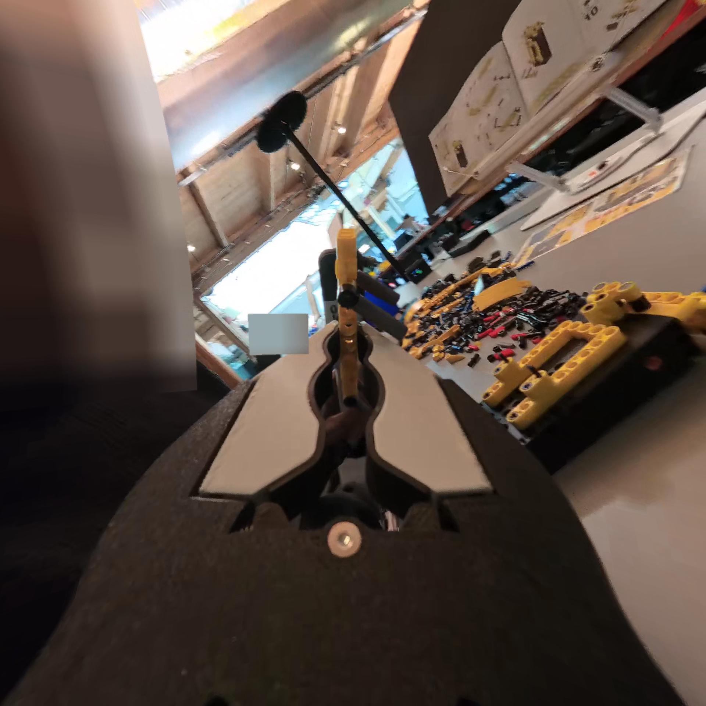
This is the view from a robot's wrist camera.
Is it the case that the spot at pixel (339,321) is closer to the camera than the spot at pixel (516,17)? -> yes
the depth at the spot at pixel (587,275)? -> 28.6 centimetres
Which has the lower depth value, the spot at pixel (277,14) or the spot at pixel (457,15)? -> the spot at pixel (457,15)
